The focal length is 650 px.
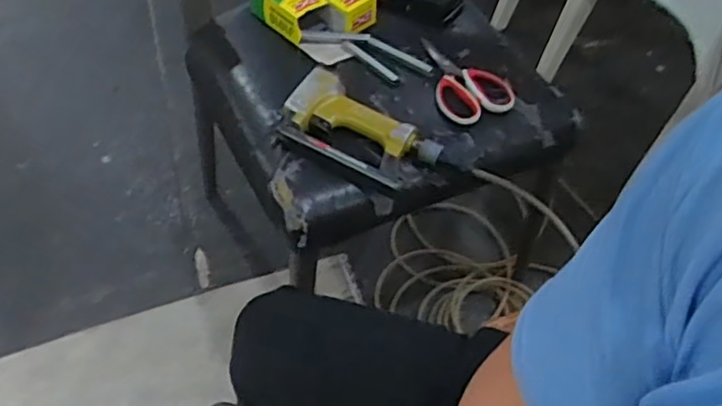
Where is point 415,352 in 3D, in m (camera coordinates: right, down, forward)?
(0.051, 0.139, 0.608)

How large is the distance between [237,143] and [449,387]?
0.46 m

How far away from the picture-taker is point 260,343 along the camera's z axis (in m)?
0.62

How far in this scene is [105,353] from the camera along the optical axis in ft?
3.63

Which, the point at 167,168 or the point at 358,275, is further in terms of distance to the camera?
the point at 167,168

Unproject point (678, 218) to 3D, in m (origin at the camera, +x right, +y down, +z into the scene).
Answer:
(0.128, 0.006, 0.268)

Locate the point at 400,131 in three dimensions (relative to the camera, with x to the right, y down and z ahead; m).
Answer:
(0.049, -0.089, 0.814)

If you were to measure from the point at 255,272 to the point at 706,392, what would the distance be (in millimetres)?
1041

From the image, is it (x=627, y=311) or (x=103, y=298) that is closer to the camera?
(x=627, y=311)

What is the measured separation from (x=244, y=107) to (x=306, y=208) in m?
0.22

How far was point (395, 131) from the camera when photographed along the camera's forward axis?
32.15 inches

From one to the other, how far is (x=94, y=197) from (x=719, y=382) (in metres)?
1.47

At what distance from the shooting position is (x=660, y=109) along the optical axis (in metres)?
1.53

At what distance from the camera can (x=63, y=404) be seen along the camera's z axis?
1.07m

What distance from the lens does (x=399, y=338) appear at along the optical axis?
608mm

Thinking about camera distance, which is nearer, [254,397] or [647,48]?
[254,397]

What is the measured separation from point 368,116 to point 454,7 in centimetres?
27.7

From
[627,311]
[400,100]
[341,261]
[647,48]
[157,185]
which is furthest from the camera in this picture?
[647,48]

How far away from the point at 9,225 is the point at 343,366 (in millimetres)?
1156

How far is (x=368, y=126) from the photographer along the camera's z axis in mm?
837

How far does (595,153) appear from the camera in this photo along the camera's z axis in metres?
1.50

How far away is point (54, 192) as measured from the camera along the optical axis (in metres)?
1.52

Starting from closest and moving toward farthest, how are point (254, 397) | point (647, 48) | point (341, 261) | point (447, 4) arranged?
point (254, 397) < point (447, 4) < point (341, 261) < point (647, 48)
